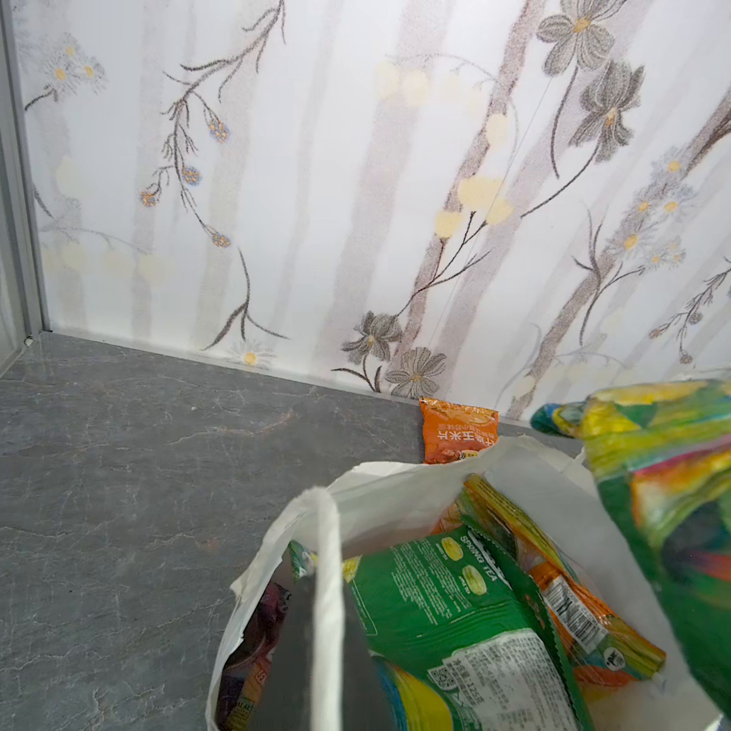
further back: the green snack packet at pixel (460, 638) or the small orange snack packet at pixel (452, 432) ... small orange snack packet
